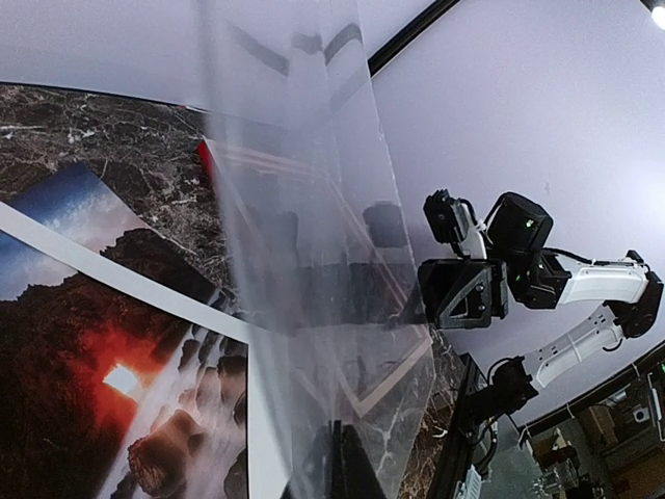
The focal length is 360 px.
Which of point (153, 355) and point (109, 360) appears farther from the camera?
point (153, 355)

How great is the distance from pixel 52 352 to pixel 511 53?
0.967m

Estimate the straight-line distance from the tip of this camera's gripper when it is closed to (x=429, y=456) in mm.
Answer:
462

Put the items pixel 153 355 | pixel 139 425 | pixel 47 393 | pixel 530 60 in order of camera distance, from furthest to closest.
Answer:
pixel 530 60 → pixel 153 355 → pixel 139 425 → pixel 47 393

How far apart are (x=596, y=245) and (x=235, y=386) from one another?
79.8cm

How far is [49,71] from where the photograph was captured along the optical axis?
1.063ft

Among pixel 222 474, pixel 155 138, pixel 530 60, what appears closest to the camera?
pixel 222 474

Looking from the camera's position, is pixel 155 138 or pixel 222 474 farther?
pixel 155 138

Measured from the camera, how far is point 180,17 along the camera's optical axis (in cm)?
40.0

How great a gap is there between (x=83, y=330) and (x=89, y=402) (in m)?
0.058

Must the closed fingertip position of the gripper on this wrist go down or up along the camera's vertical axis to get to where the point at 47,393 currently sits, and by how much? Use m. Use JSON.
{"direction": "down", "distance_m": 0.043}

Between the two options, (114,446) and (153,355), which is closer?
(114,446)

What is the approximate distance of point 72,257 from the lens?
0.252m

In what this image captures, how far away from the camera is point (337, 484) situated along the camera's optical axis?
64mm

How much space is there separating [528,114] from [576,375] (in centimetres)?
64.2

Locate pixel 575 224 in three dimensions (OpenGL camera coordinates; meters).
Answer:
(0.571, 0.061, -0.670)

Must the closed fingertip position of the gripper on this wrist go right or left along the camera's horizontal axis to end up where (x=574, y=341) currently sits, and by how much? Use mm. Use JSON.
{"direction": "right", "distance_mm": 439}

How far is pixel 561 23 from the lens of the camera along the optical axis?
0.601 m

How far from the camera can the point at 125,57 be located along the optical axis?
1.310ft

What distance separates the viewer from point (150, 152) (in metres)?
0.414

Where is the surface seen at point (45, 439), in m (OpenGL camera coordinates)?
(-0.180, -0.122, -0.158)

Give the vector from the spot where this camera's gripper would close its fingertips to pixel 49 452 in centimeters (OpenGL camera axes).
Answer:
(-17.9, -7.6, -6.3)

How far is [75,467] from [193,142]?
456 mm

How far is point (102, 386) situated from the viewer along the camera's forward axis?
0.703ft

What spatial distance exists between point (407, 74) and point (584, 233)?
22.60 inches

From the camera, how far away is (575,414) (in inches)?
27.14

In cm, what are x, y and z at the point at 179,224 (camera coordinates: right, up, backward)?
(-16.5, 3.1, -38.5)
